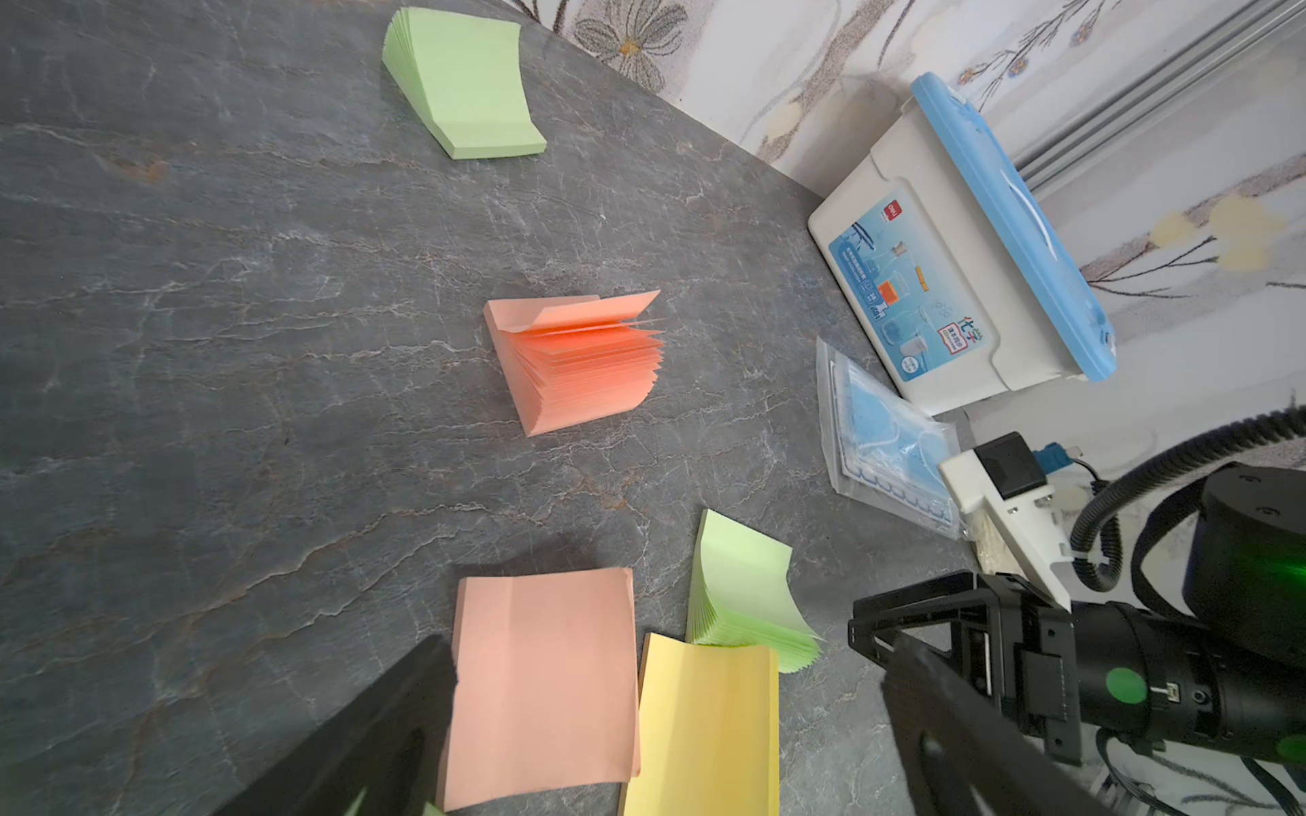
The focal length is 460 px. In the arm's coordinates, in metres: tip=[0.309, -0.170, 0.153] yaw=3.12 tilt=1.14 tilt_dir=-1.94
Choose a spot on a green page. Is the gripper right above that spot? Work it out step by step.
Green page: pixel (446, 55)
Going straight down, the gripper lands at: (476, 682)
Gap right in the image: about -0.093 m
Gap up in the image: about 0.313 m
Image right, in the arm's axes = (cos(yaw), sin(yaw)) = (cos(3.12), sin(3.12)) = (-1.000, 0.022)
Image up, in the arm's axes = (-sin(yaw), cos(yaw)) = (-0.022, -1.000)
Move = gap right * image right + gap up * image up = -0.093 * (-1.000, 0.022) + 0.313 * (-0.022, -1.000) = (0.086, -0.315) m
Target = tip + move = (0.309, -0.170) + (0.086, -0.315) = (0.395, -0.485) m
Distance to move = sqrt(0.086^2 + (-0.315)^2) = 0.327 m
Lined up (within 0.02 m)? 0.327 >= 0.02, so no
